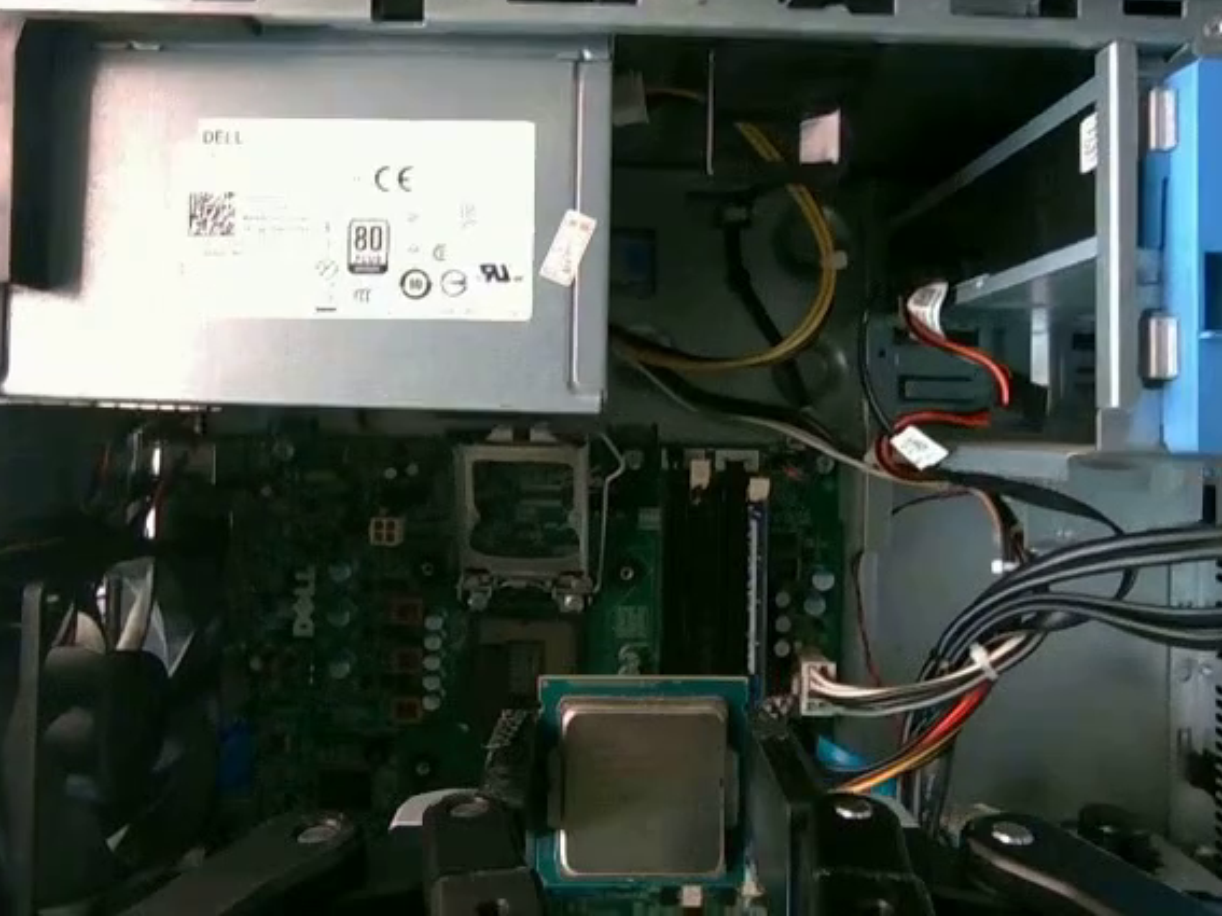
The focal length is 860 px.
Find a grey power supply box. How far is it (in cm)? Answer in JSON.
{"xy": [304, 220], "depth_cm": 18.3}
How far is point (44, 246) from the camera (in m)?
0.18
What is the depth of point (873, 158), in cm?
30.1
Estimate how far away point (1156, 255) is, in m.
0.18
